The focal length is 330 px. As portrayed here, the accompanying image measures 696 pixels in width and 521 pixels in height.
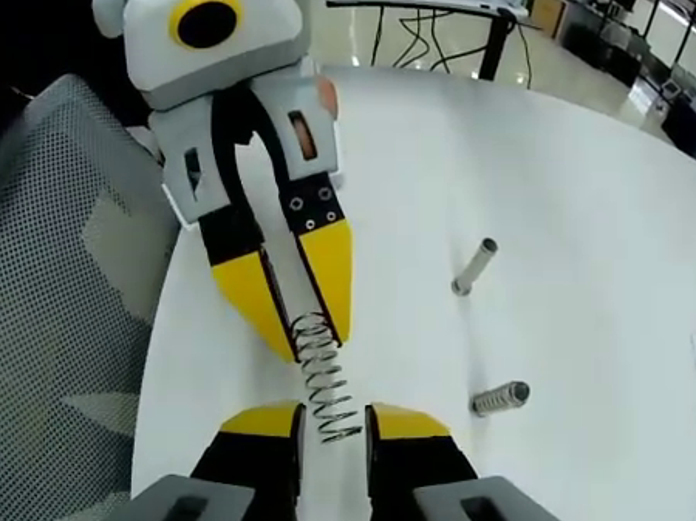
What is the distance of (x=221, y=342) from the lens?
0.215 m

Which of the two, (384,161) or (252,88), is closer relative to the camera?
(252,88)

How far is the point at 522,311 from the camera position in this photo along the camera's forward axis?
237mm

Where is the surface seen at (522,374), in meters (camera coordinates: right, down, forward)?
(0.131, 0.084, 0.210)

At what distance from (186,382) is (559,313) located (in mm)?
300

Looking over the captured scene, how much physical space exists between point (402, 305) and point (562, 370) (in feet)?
0.474

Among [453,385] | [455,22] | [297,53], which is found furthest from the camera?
[455,22]

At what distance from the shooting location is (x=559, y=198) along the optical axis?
0.311 meters

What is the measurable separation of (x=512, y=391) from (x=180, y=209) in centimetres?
18.6

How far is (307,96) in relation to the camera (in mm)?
137

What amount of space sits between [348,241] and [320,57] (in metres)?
2.309

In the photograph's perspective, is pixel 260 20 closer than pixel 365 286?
Yes

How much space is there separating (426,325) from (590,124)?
1.676ft

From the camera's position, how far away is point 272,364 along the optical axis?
209 millimetres

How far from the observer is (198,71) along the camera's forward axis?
0.364ft

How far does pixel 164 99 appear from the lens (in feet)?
0.386

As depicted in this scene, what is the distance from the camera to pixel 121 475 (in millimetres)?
172

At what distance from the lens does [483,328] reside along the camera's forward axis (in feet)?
0.752

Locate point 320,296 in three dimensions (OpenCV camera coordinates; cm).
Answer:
(-1.1, 1.4, 12.8)

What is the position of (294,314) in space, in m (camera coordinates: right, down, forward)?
(-0.038, 0.039, 0.230)

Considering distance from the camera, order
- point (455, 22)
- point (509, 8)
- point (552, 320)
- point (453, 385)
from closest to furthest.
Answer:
point (453, 385) → point (552, 320) → point (509, 8) → point (455, 22)

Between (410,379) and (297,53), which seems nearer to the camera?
(297,53)

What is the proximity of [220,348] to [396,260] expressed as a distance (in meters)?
0.149
